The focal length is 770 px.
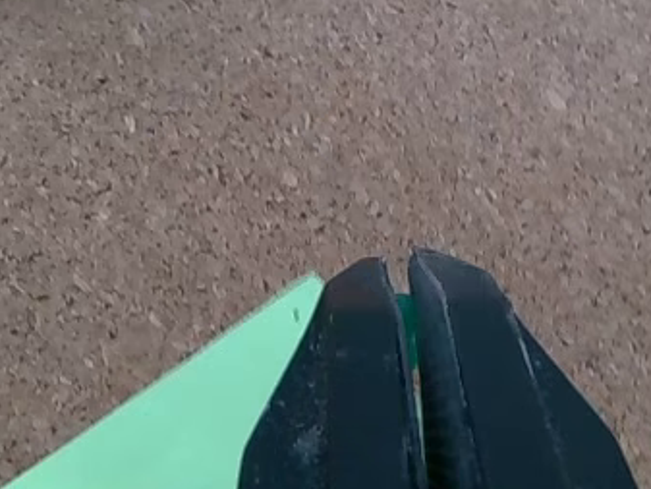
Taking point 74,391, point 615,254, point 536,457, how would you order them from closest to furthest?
point 536,457
point 74,391
point 615,254

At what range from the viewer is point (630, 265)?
14.8cm

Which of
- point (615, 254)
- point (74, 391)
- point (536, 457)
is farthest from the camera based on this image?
point (615, 254)

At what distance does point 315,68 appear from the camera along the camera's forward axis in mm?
170

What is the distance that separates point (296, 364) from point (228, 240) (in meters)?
0.072

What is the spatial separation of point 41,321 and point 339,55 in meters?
0.086

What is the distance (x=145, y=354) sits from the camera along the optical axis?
13.2cm

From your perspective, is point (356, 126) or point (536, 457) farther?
point (356, 126)

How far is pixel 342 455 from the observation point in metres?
0.064

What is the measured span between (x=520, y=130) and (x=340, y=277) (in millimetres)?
89

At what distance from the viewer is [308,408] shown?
70 mm

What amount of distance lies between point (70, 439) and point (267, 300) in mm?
40

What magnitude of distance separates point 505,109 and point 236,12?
0.218 ft

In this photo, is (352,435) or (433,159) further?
(433,159)

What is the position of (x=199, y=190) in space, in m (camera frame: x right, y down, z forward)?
(-0.025, -0.011, 0.151)

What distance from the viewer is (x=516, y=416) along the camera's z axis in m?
0.067

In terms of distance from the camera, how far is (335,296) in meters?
0.085

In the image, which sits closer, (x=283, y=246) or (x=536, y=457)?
(x=536, y=457)

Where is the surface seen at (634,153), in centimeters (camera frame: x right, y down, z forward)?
(6.7, -2.0, 16.3)

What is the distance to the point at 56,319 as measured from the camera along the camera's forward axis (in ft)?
0.442

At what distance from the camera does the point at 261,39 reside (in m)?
0.173

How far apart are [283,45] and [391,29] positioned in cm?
2.6

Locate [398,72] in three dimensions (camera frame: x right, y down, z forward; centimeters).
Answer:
(1.7, -3.9, 17.1)
